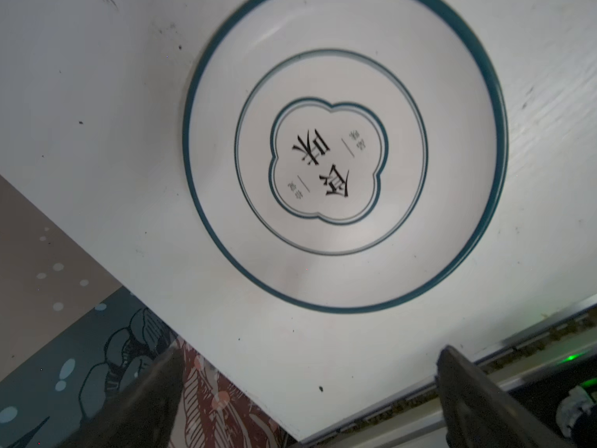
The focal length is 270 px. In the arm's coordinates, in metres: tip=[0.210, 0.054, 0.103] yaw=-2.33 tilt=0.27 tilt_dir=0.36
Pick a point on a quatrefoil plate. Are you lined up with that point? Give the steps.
Quatrefoil plate: at (344, 145)
Where the gripper would land: (340, 237)
Offset right in the image: about -0.001 m
Offset up in the image: about 0.059 m
Image right, in the arm's axes = (cos(yaw), sin(yaw)) = (cos(-2.33), sin(-2.33)) = (-0.688, -0.725)
Image up, in the arm's axes = (-sin(yaw), cos(yaw)) = (0.725, -0.688)
Move = offset right * image right + offset up * image up = -0.001 * (-0.688, -0.725) + 0.059 * (0.725, -0.688) = (0.043, -0.040) m
Target = tip + move = (0.210, 0.054) + (0.043, -0.040) = (0.253, 0.014) m
Distance to move = sqrt(0.043^2 + (-0.040)^2) = 0.059 m
Lined up (within 0.02 m)? 0.059 >= 0.02, so no
